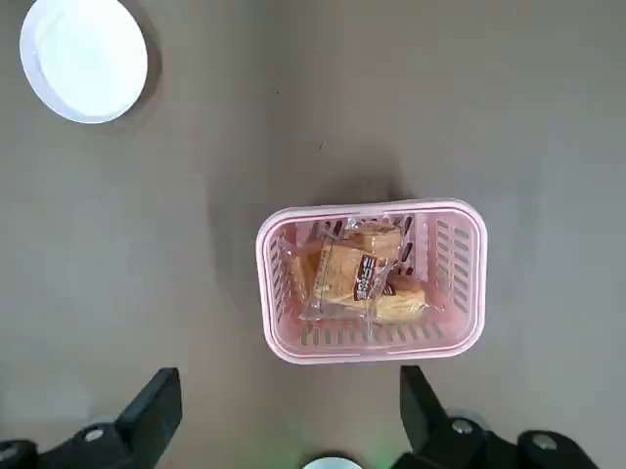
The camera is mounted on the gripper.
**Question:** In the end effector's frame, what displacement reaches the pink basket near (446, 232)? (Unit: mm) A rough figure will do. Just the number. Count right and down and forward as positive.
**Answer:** [191, -17, 375]

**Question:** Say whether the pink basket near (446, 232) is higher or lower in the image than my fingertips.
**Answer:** higher

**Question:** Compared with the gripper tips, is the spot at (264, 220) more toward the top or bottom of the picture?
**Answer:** top

